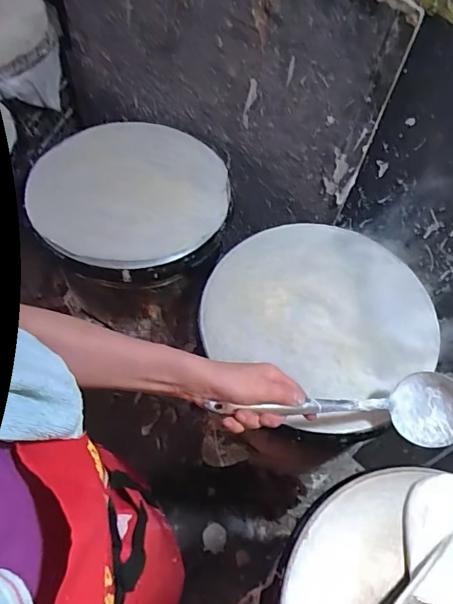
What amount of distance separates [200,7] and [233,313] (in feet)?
1.967

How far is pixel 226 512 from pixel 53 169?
3.881 feet

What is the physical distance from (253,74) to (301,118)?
132 mm

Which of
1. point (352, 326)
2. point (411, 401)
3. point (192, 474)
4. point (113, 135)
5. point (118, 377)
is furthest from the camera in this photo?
point (192, 474)

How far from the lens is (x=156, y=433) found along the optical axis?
1630 millimetres

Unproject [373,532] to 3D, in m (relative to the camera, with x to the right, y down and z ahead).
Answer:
(0.195, 0.306, 0.613)

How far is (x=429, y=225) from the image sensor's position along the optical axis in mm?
913

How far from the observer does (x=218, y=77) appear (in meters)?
0.976

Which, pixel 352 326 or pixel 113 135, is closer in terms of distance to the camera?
pixel 352 326

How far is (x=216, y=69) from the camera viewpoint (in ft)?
3.153

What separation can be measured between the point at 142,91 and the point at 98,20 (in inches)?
7.01

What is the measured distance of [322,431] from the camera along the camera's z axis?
2.222 ft

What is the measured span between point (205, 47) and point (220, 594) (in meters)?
1.436

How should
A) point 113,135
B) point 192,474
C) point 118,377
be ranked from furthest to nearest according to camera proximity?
point 192,474
point 113,135
point 118,377

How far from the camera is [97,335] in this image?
53.2 cm

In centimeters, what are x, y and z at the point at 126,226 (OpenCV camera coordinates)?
(-18.4, -14.0, 85.2)

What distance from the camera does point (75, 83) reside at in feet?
4.712

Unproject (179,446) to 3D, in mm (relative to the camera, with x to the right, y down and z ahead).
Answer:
(-159, 487, 1562)

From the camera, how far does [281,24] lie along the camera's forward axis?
2.604 feet

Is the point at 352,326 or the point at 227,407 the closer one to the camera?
the point at 227,407

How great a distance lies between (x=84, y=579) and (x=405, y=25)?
78.8 cm

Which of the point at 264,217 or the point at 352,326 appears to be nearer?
the point at 352,326

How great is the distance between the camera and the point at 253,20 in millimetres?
821
